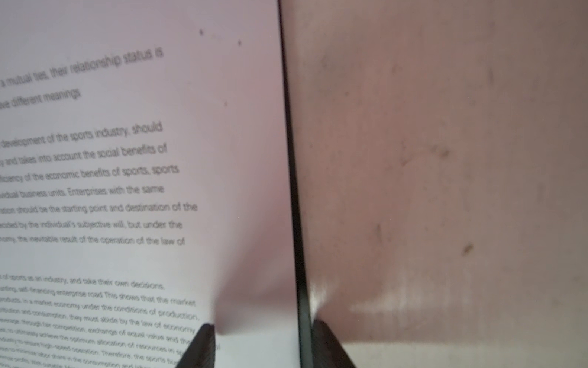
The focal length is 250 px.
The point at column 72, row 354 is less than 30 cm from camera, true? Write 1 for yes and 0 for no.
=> 1
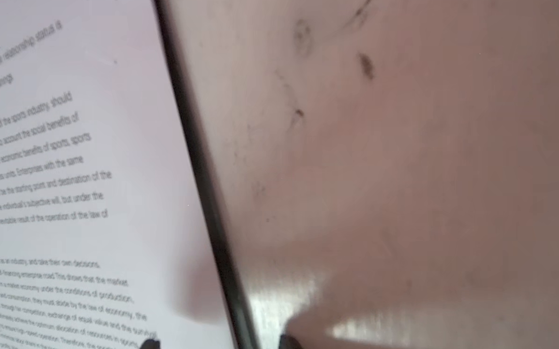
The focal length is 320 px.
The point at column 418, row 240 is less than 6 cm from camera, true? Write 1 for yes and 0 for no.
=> 0
